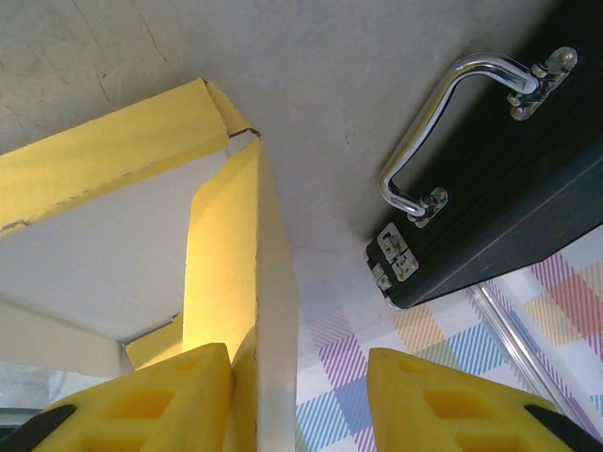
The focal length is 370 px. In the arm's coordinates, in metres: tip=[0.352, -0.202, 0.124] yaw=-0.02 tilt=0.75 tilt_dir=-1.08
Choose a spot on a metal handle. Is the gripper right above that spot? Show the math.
Metal handle: at (433, 123)
Going straight down, the gripper lands at: (181, 99)
Error right in the image ≈ 0.116 m
Error up in the image ≈ -0.047 m
Image right, in the arm's axes = (cos(yaw), sin(yaw)) = (cos(-0.02), sin(-0.02)) = (1.000, -0.020)
Image up, in the arm's axes = (-sin(yaw), cos(yaw)) = (0.020, 1.000)
Move = error right * image right + error up * image up = 0.116 * (1.000, -0.020) + (-0.047) * (0.020, 1.000) = (0.115, -0.049) m
Goal = tip + move = (0.352, -0.202) + (0.115, -0.049) = (0.467, -0.251) m
Length of the move = sqrt(0.115^2 + (-0.049)^2) = 0.125 m
Lined up (within 0.02 m)? 0.125 >= 0.02, so no
